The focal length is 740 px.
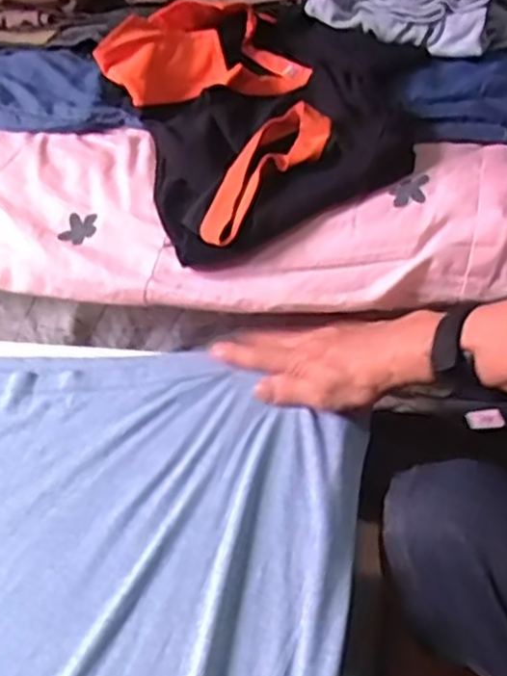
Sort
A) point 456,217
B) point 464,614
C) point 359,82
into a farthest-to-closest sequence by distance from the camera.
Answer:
point 359,82
point 456,217
point 464,614

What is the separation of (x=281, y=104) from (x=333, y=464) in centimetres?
32.4

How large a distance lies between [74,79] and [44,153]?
0.349 ft

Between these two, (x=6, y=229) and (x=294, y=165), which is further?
(x=6, y=229)

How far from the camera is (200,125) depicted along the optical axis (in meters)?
0.653

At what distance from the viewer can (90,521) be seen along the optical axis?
0.559 metres

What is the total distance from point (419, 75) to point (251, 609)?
48.7 cm

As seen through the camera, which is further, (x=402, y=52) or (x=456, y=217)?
(x=402, y=52)

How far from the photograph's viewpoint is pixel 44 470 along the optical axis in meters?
0.591

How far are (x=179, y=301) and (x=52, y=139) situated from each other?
0.218m

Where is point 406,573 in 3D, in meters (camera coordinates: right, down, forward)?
(0.108, 0.165, 0.527)

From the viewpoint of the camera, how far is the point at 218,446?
585mm

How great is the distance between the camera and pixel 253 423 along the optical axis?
23.32 inches

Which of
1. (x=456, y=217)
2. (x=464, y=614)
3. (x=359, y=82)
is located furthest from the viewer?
(x=359, y=82)

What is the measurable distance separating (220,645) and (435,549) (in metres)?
0.155

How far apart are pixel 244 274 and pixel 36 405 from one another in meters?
0.202

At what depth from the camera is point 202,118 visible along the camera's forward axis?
65.6cm

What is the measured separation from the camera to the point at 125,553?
541 mm

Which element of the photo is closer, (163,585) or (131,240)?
(163,585)

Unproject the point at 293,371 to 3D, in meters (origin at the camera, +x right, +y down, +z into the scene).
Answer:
(0.032, 0.026, 0.595)

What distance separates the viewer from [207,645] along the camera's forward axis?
48.4cm

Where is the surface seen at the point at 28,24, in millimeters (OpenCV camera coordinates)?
(-246, -344, 816)

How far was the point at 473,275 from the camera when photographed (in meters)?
0.571
